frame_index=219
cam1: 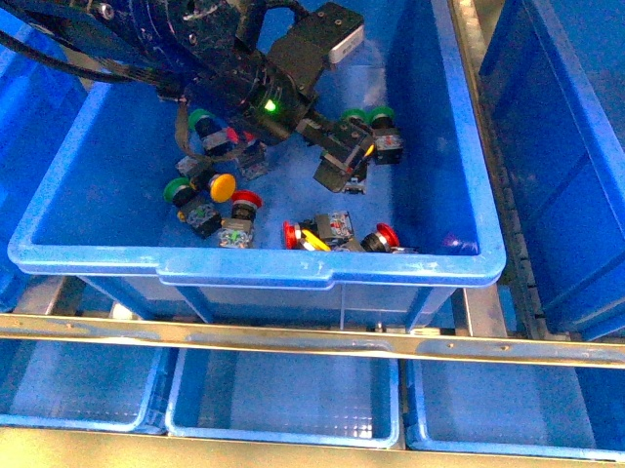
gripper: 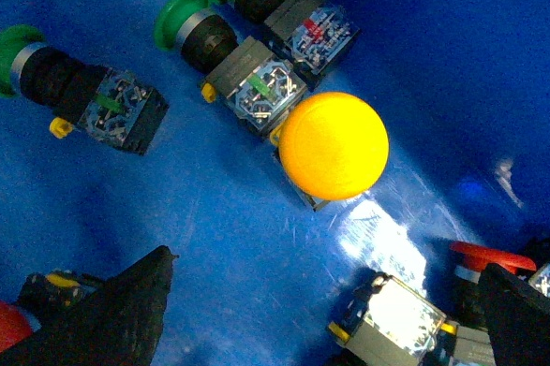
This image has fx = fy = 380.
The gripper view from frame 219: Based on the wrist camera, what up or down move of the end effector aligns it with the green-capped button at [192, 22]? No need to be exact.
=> According to the wrist camera, the green-capped button at [192, 22] sits relative to the claw's center line at 2 inches up.
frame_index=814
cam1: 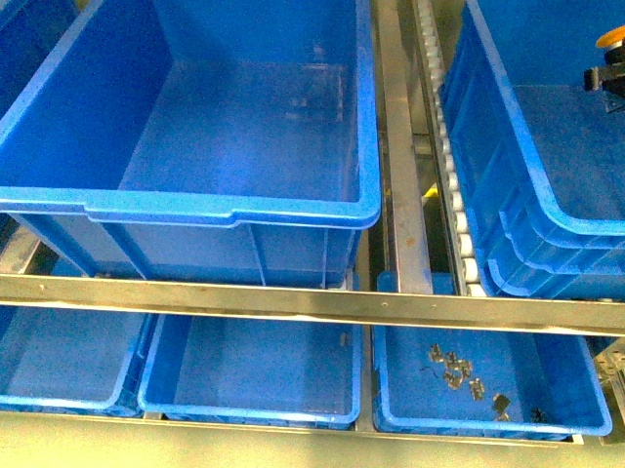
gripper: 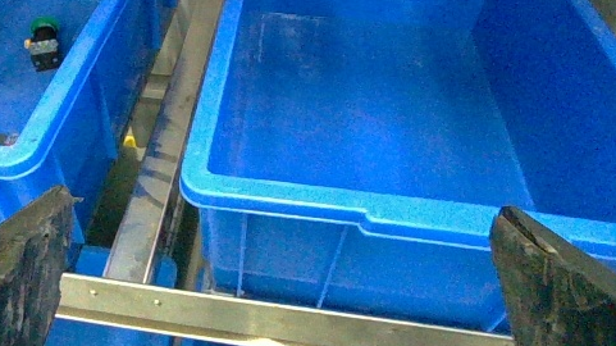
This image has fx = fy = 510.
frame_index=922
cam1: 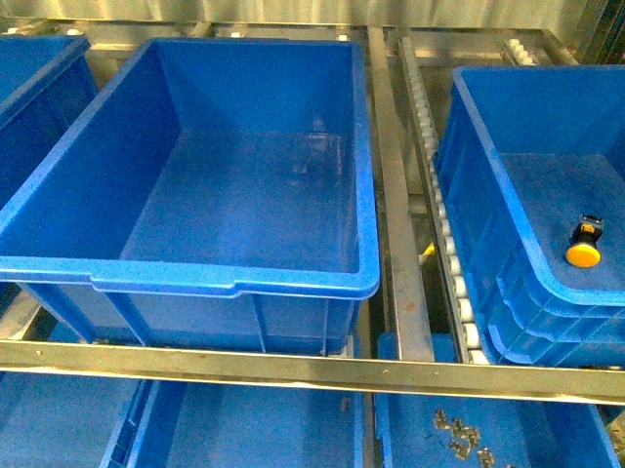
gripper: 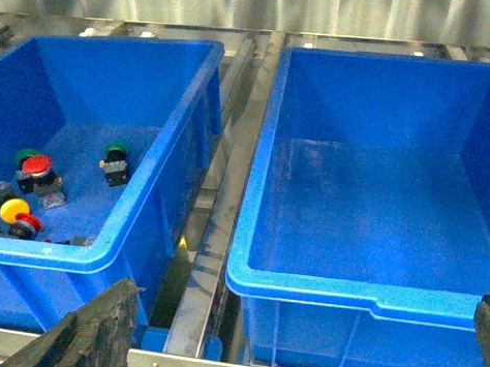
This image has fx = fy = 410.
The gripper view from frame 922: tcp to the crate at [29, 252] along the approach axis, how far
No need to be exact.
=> Along the gripper's pointing direction, the crate at [29, 252] lies ahead of the fingertips by 8 inches.
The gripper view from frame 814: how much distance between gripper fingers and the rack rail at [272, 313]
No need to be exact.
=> The rack rail at [272, 313] is located 13 inches from the end effector's fingertips.
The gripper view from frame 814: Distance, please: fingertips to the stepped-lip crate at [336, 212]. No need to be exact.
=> Straight-line range from the fingertips to the stepped-lip crate at [336, 212]: 9 inches.
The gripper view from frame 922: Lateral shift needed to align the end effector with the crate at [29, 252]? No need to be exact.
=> Measured sideways from the fingers, the position of the crate at [29, 252] is 8 inches left.
